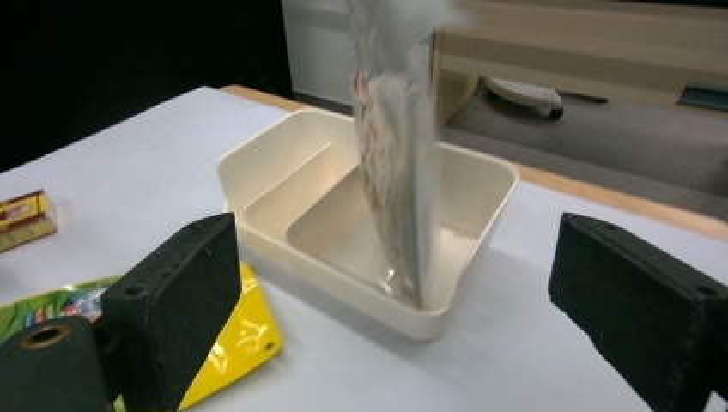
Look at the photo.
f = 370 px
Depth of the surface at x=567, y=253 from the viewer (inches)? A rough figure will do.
around 4 inches

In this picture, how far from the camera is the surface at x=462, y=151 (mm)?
around 327 millimetres

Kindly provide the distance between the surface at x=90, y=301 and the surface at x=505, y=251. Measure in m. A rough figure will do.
around 0.36 metres

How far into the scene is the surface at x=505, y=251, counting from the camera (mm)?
around 351 millimetres

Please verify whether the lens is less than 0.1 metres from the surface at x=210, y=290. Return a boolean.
true

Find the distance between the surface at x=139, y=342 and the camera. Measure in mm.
around 60 millimetres

